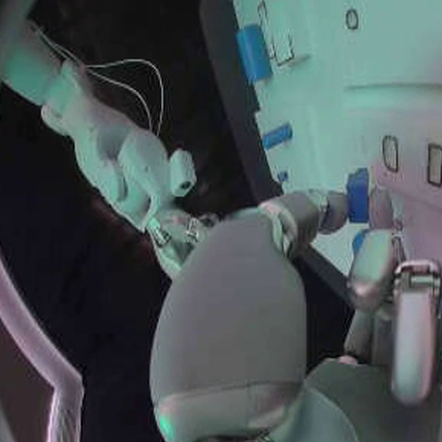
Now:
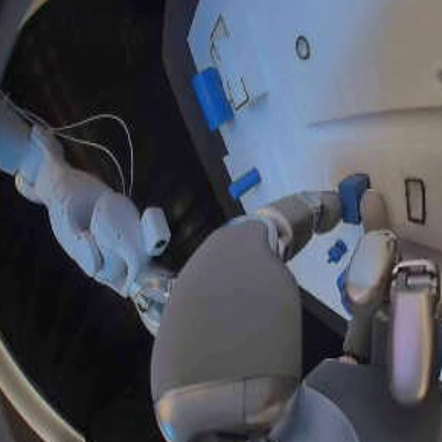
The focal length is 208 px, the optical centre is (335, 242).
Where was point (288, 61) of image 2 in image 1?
[337, 29]
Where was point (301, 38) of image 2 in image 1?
[351, 11]
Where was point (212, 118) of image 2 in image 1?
[251, 71]
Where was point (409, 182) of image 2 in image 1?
[431, 148]
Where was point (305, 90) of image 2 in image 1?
[349, 56]
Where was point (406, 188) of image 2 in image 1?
[428, 153]
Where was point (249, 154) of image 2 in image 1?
[284, 109]
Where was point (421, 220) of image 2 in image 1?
[439, 184]
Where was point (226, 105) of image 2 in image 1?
[266, 62]
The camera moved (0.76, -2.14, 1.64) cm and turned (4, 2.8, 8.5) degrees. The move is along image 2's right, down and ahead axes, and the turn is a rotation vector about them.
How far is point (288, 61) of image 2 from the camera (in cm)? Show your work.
Same point in image 1: (337, 29)
Lens distortion: too large to triangulate
Depth ~ 12.1 cm
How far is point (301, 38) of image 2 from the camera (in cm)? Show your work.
Same point in image 1: (351, 11)
Lens distortion: too large to triangulate
Depth ~ 10.4 cm
